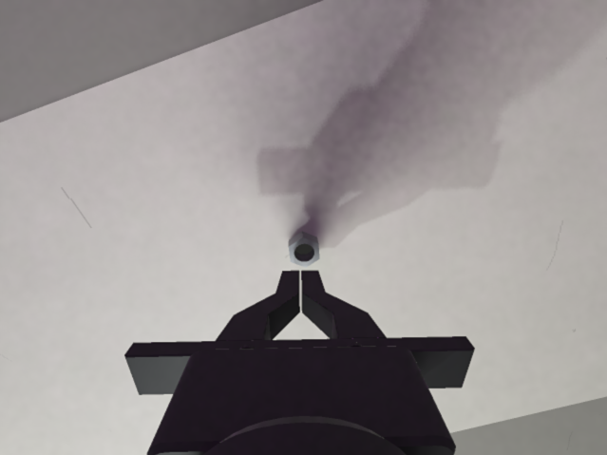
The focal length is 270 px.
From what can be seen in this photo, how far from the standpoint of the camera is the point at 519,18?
0.113 metres

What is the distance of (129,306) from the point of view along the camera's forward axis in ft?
0.532

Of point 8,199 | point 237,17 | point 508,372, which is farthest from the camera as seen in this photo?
point 508,372

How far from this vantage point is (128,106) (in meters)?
0.120

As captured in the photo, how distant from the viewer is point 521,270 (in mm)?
164

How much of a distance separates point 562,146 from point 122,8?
0.210m

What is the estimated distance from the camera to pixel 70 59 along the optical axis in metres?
0.113

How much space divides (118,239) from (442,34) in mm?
185

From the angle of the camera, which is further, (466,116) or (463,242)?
(463,242)

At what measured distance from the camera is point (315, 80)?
0.391 feet

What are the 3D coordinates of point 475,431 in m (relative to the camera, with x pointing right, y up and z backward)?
(0.146, -0.174, -0.228)

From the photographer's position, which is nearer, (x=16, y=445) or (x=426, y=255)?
(x=426, y=255)

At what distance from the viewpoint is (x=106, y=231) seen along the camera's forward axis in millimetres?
143

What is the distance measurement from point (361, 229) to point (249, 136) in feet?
0.249

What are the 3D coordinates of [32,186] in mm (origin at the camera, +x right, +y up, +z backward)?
(-133, 20, -132)

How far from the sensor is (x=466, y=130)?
0.428 feet

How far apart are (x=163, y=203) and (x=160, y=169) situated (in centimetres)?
1.8
